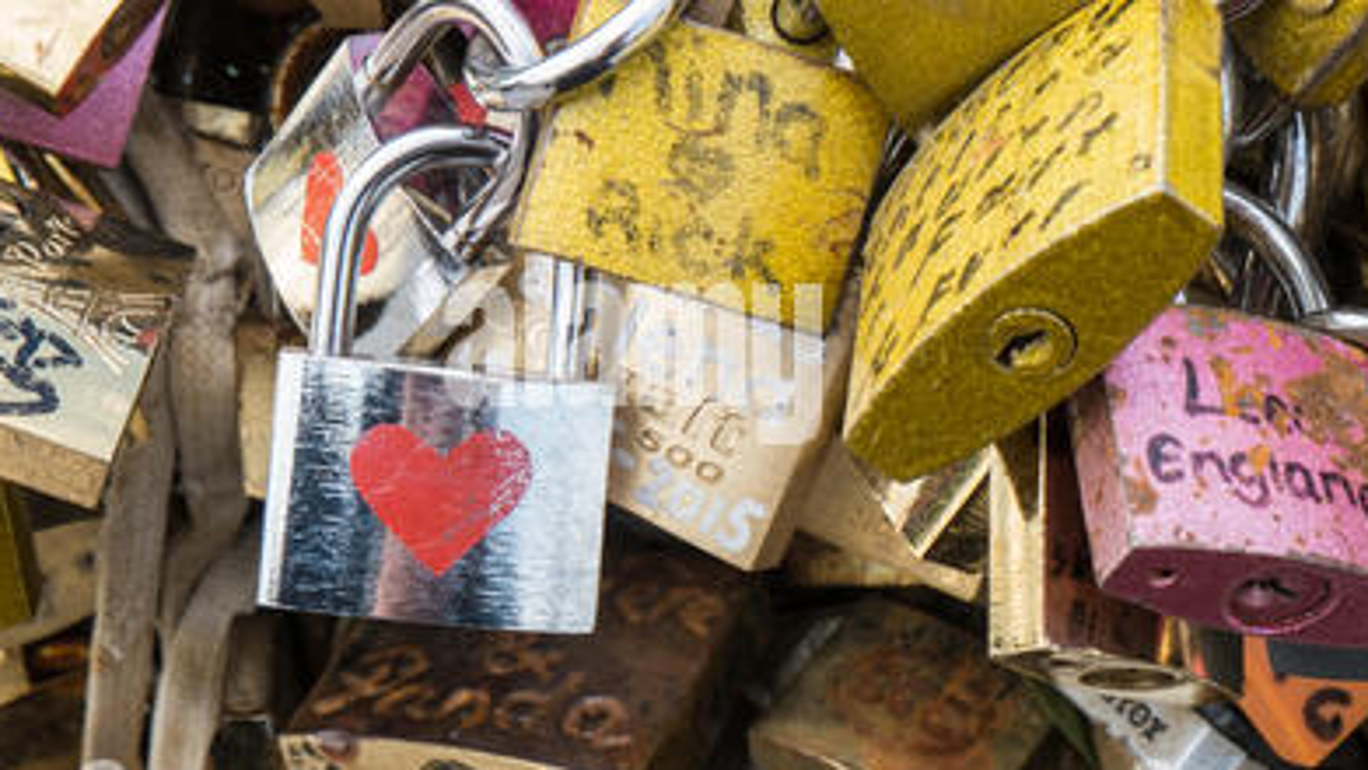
the yellow padlock seen at (1040,229) vs the padlock seen at (428,460), which is further away padlock
i need the depth for pixel (617,134)
(in centimetres) A rough figure will do. Digits only. 30
Let me know the depth of pixel (1310,722). (in centimetres) A rough figure will do. Digits only. 34
What's the z-distance of pixel (425,477) from the camera? (in centimetres) A rough figure will do. Digits only. 31
